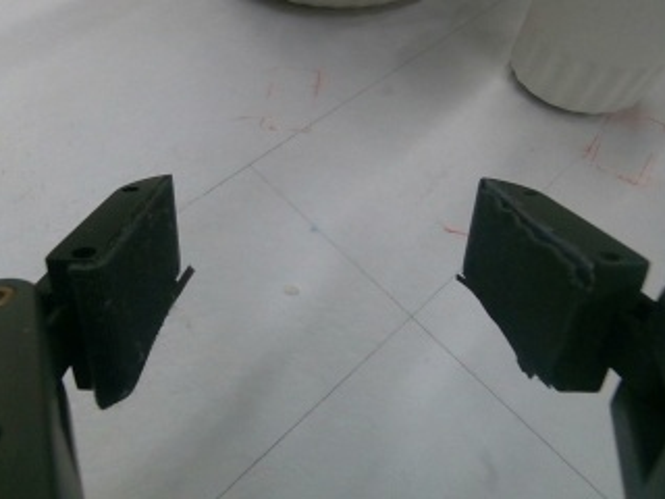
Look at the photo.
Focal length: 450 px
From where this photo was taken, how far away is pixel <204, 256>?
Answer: about 16.7 centimetres
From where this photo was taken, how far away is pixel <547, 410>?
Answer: about 14.8 centimetres
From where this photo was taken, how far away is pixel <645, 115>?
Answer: about 22.0 centimetres
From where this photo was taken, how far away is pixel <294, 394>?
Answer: about 14.4 centimetres
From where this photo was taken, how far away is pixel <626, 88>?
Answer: about 19.9 centimetres
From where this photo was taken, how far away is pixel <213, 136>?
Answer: about 19.9 centimetres
